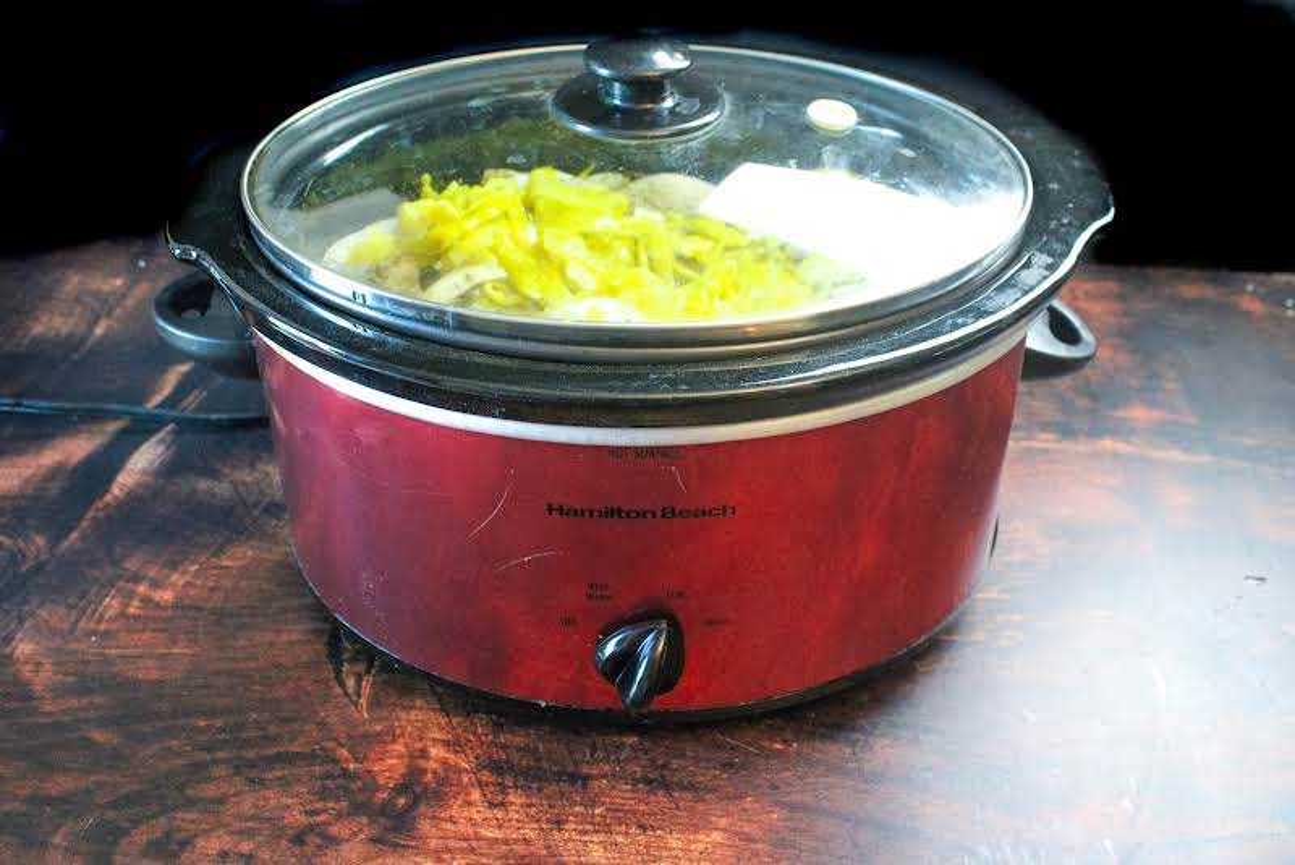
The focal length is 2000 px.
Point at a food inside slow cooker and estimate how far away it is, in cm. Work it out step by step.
Position in the image: (581, 250)
Edges: (339, 240), (858, 279)
Size in the image = √((858 - 339)² + (279 - 240)²) = 520 px
Physical size ≈ 21.5 cm
Depth = focal length × physical size / size in the image = 2000 × 21.5 / 520 = 82.7 cm
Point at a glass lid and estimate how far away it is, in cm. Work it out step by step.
Position in the image: (632, 195)
Edges: (243, 201), (1027, 195)
Size in the image = √((1027 - 243)² + (201 - 195)²) = 784 px
Physical size ≈ 33.6 cm
Depth = focal length × physical size / size in the image = 2000 × 33.6 / 784 = 85.7 cm
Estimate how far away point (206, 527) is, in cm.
99.3
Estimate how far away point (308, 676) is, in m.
0.896
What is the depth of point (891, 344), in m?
0.754
